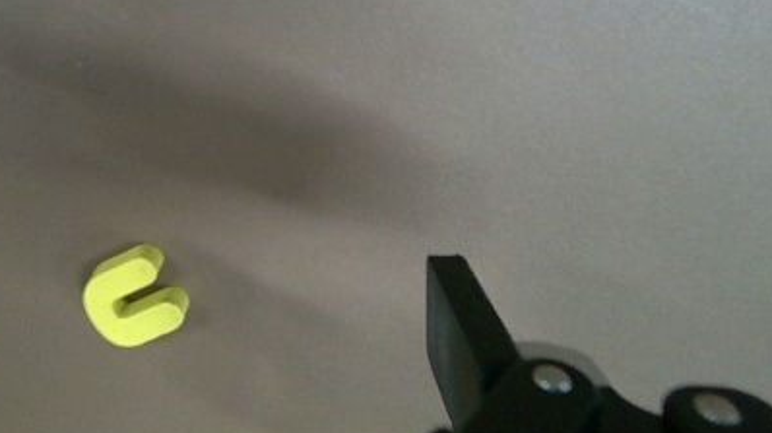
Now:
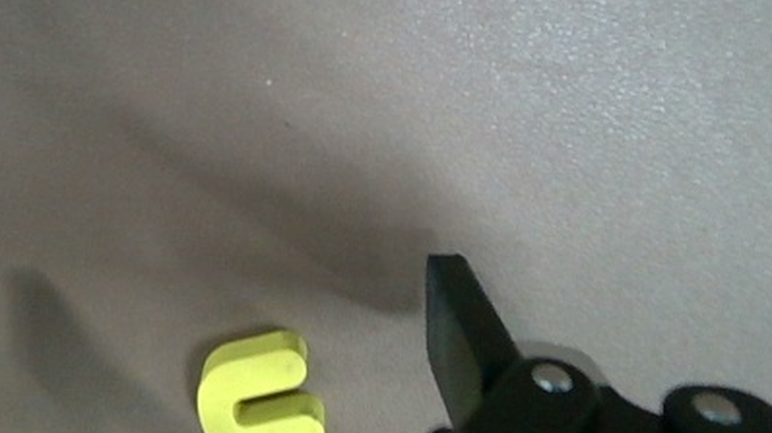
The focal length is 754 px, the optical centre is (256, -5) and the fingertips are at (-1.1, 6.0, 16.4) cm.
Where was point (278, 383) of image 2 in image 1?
[140, 283]
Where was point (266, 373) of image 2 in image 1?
[130, 277]
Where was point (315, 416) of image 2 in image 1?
[174, 302]
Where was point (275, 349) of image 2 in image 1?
[133, 258]
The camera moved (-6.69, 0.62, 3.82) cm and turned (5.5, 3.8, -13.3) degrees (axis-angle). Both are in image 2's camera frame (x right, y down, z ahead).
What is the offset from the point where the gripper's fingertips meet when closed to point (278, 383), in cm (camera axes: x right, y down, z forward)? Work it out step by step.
Match in image 1: (140, 283)
Lens distortion: small
Without the rotation = (140, 283) rotated by (-5.5, -3.8, 13.3) degrees = (7, 331)
Disparity in x = 7 - 278 = -271 px
Pixels from centre = 7 - 256 = -249 px
Depth = (focal length · move right - pixels from centre · move ahead) / disparity = (754 · (-6.69) - (-249) · 3.82) / (-271) = (-5044.26 - (-951.18)) / (-271) = -4093.08 / (-271) = 15.1 cm
Right of the camera = (x - centre x) · depth / focal length = (278 - 256) · 15.1 / 754 = 0.4 cm
Down from the camera = (y - centre y) · depth / focal length = (383 - (-5)) · 15.1 / 754 = 7.8 cm
From the fingertips = (right, down, depth) - fingertips = (0.4, 7.8, 15.1) - (-1.1, 6.0, 16.4) = (1.5, 1.8, -1.3) cm
Between the fingers? maybe
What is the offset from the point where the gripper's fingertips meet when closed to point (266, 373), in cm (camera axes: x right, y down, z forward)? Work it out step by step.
Match in image 1: (130, 277)
Lens distortion: small
Without the rotation = (130, 277) rotated by (-5.5, -3.8, 13.3) degrees = (-2, 322)
Disparity in x = -2 - 266 = -268 px
Pixels from centre = -2 - 256 = -258 px
Depth = (focal length · move right - pixels from centre · move ahead) / disparity = (754 · (-6.69) - (-258) · 3.82) / (-268) = (-5044.26 - (-985.56)) / (-268) = -4058.7 / (-268) = 15.1 cm
Right of the camera = (x - centre x) · depth / focal length = (266 - 256) · 15.1 / 754 = 0.2 cm
Down from the camera = (y - centre y) · depth / focal length = (373 - (-5)) · 15.1 / 754 = 7.6 cm
From the fingertips = (right, down, depth) - fingertips = (0.2, 7.6, 15.1) - (-1.1, 6.0, 16.4) = (1.3, 1.6, -1.3) cm
Between the fingers? maybe
